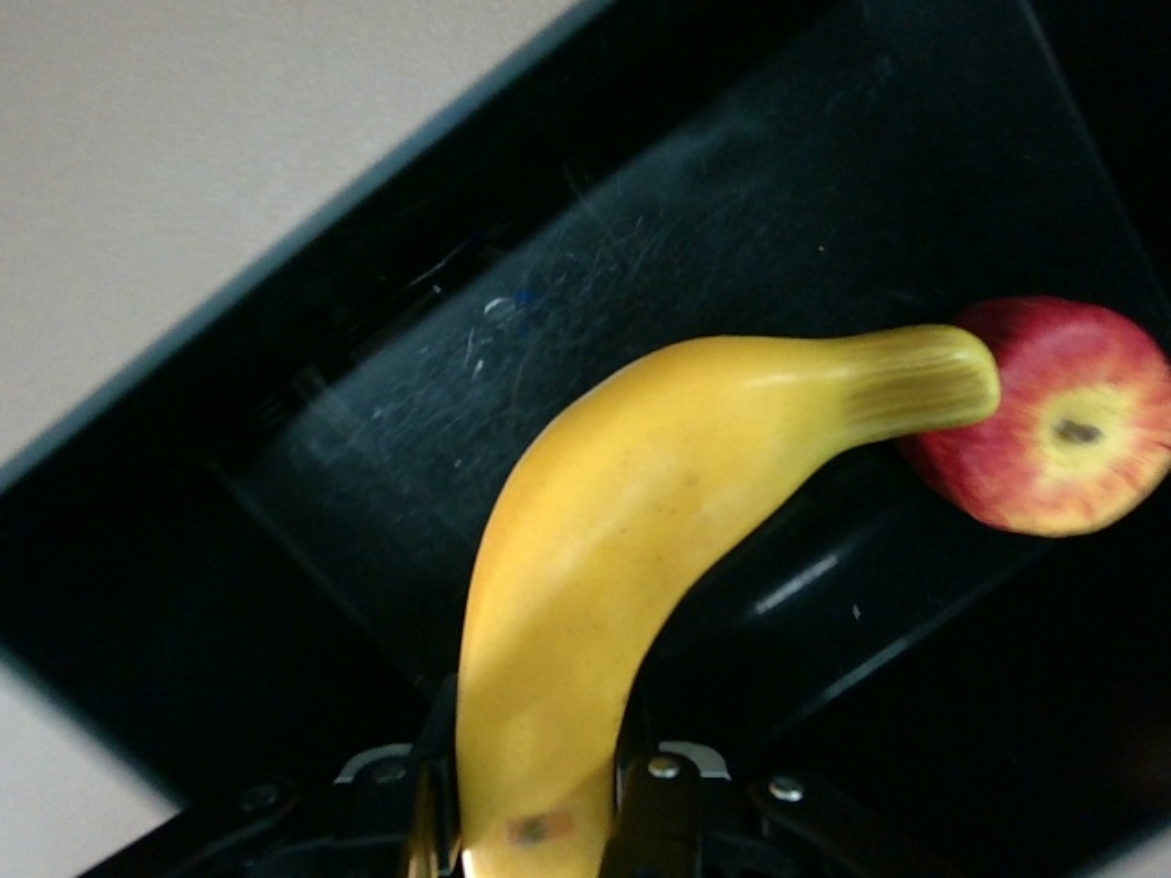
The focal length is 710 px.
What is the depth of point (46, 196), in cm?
21.2
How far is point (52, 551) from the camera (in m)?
0.16
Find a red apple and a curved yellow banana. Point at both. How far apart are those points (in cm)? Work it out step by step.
Red apple: at (1071, 452), depth ≈ 19.1 cm
Curved yellow banana: at (677, 456), depth ≈ 12.0 cm
Gap in the image plane ≈ 11.5 cm
Depth gap = 19.1 - 12.0 = 7.1 cm
Distance = √(gap in the image plane² + depth gap²) = √(11.5² + 7.1²) = 13.5 cm
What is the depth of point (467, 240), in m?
0.22
